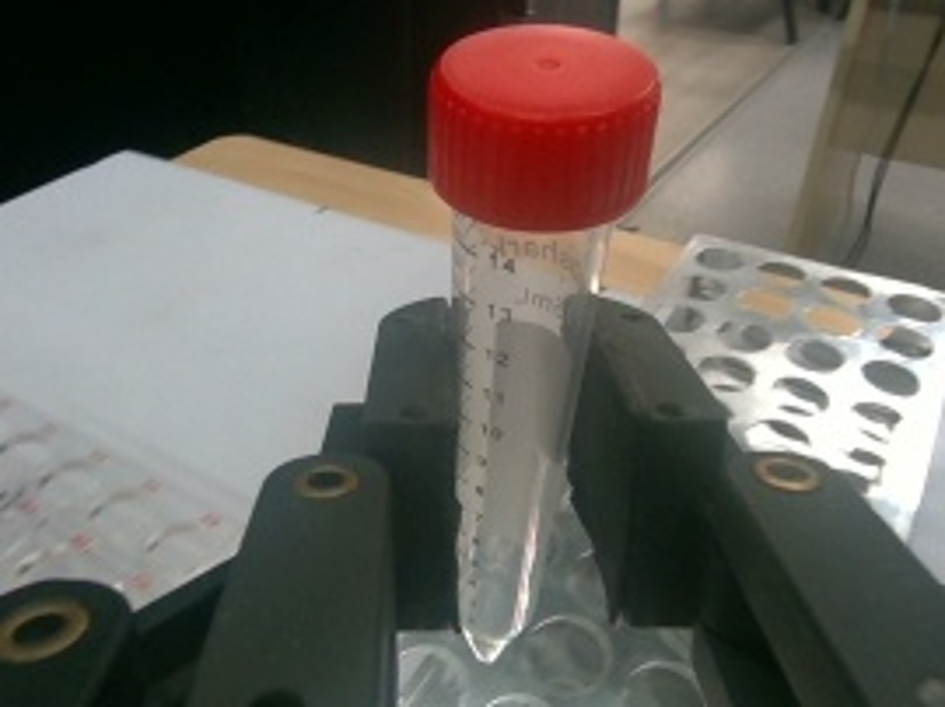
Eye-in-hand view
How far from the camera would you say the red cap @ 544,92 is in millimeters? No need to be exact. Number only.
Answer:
58
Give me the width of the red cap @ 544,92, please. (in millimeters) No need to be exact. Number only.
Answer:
17
